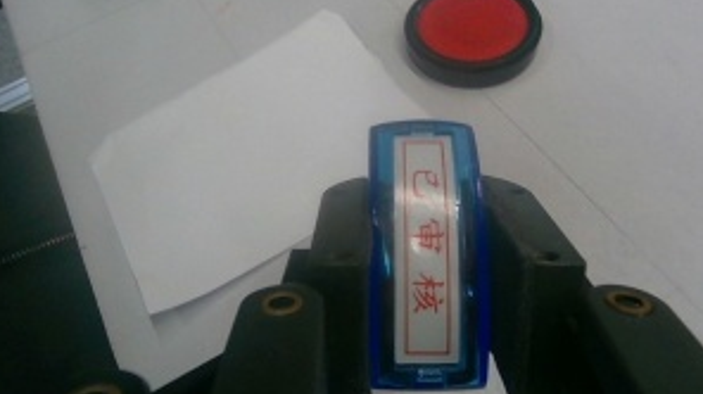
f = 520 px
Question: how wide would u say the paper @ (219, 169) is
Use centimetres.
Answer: 14.8

